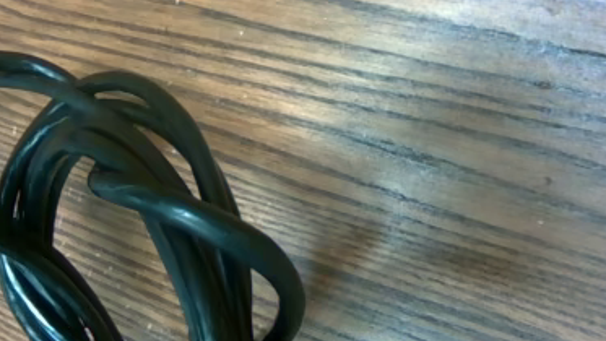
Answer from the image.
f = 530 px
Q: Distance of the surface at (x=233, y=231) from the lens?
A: 3.3 inches
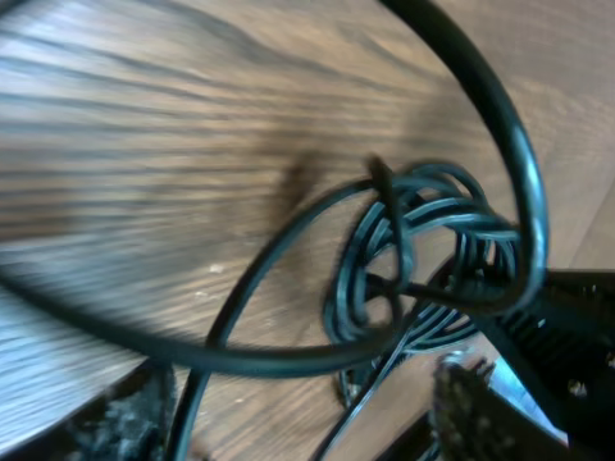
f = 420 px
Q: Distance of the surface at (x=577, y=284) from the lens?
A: 6.7 inches
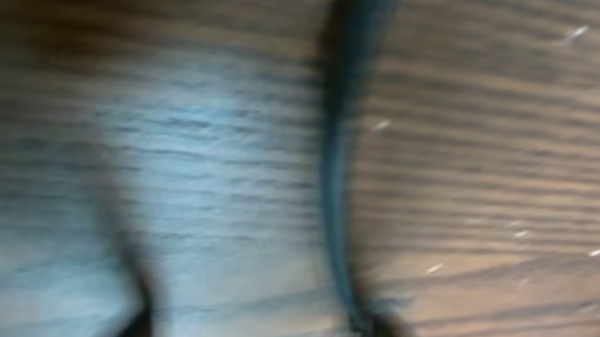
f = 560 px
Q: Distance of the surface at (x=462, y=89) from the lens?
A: 2.7 inches
